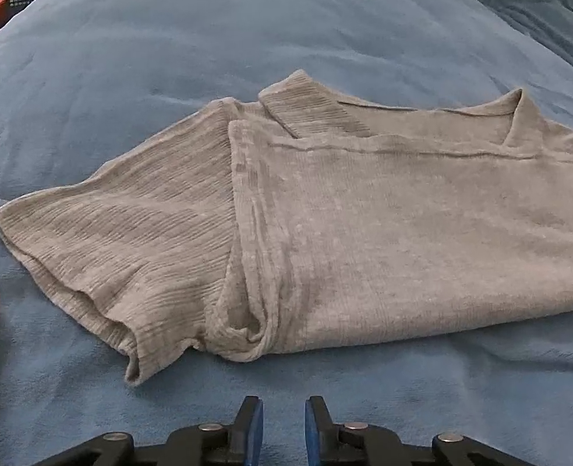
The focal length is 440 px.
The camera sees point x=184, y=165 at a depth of 273mm.
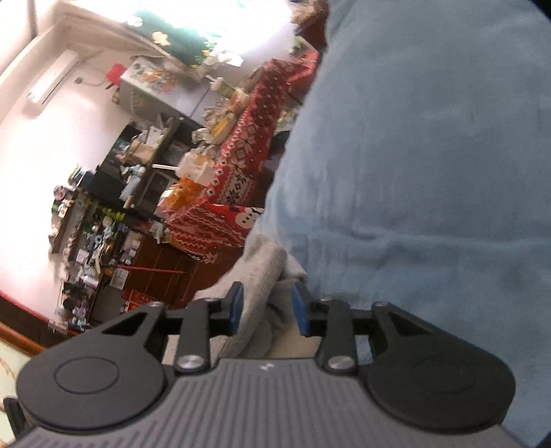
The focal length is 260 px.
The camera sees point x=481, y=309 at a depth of 89mm.
